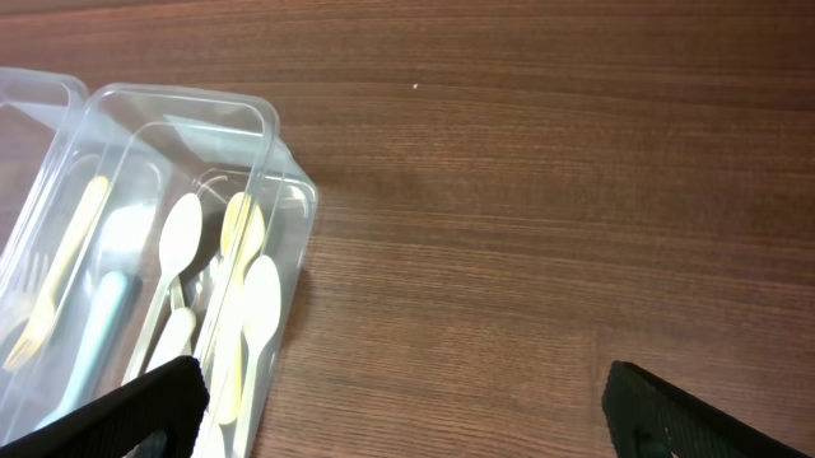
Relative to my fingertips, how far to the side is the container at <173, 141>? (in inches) Estimate: 6.6 in left.
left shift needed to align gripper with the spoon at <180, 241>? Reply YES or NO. YES
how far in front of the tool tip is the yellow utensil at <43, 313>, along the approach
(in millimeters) Still 170 mm.
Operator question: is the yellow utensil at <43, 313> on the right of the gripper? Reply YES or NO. NO
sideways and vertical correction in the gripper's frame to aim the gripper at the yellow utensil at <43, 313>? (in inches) You'd move 10.3 in left and 4.3 in down.
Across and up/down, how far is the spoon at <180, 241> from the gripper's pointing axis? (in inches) You'd move 6.6 in left and 2.5 in down.
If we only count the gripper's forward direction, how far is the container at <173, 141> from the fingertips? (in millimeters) 223 mm in the pointing direction.
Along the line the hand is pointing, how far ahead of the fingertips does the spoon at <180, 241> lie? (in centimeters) 19.9 cm along the approach axis.
